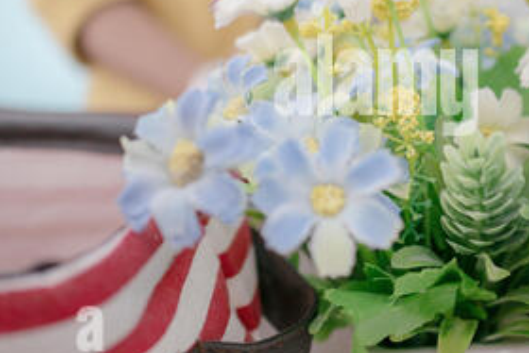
Operator: From this photo, how wide is the flower petal @ (373, 223)?
Robot: 1.7 cm
Operator: How broad is the white flower @ (329, 197)?
Options: 4.6 cm | 7.3 cm
Robot: 4.6 cm
Operator: What distance is the white flower @ (329, 197) from the camera at?
Options: 25.4 cm | 108.1 cm | 52.4 cm | 222.8 cm
Robot: 25.4 cm
Operator: What's nearer the camera in this picture, the flower stem @ (301, 44) or the flower petal @ (373, 223)?
Options: the flower petal | the flower stem
Robot: the flower petal
